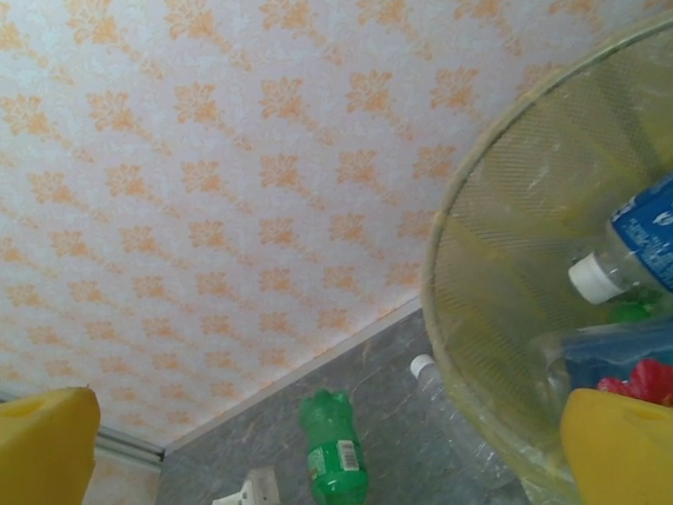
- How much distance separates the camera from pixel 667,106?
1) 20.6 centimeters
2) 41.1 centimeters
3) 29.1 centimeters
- 3) 29.1 centimeters
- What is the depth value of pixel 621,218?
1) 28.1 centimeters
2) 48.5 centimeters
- 1) 28.1 centimeters
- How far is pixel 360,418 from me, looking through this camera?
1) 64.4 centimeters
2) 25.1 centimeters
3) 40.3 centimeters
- 1) 64.4 centimeters
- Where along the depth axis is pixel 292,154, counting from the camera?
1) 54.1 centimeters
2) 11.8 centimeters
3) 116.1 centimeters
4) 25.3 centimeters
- 1) 54.1 centimeters
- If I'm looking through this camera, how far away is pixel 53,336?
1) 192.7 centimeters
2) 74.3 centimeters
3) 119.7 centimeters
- 2) 74.3 centimeters
